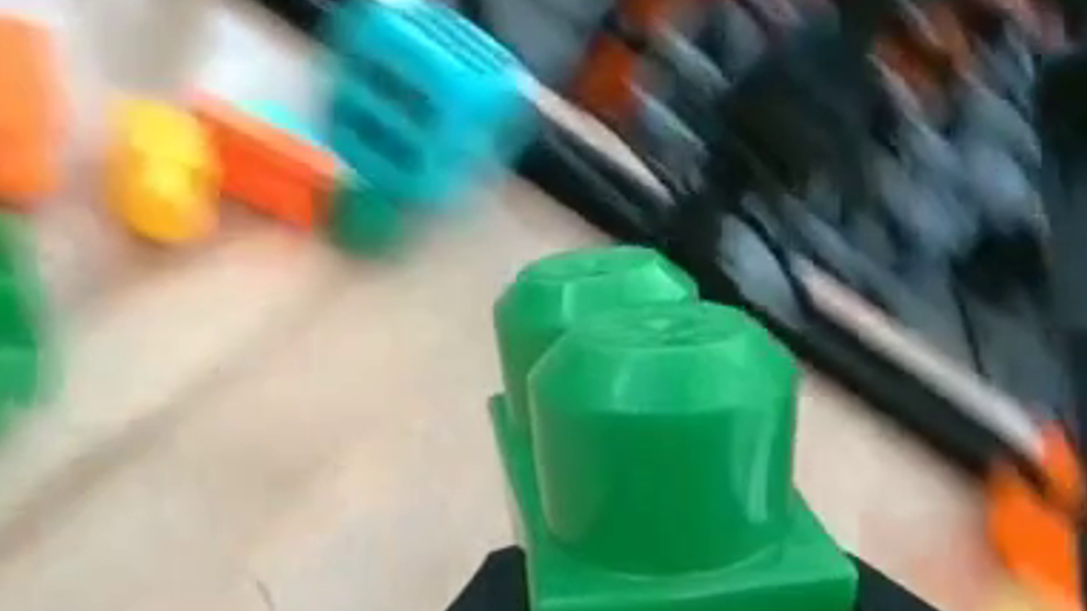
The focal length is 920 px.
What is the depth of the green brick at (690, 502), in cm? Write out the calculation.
Physical span ≈ 2.8 cm
Opposite edges: (521, 529), (792, 486)
Span in the image = √((792 - 521)² + (529 - 486)²) = 274 px
Depth = focal length · physical span / span in the image = 920 · 2.8 / 274 = 9.4 cm
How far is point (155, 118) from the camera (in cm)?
37.3
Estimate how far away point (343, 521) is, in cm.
31.4
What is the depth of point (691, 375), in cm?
8.4
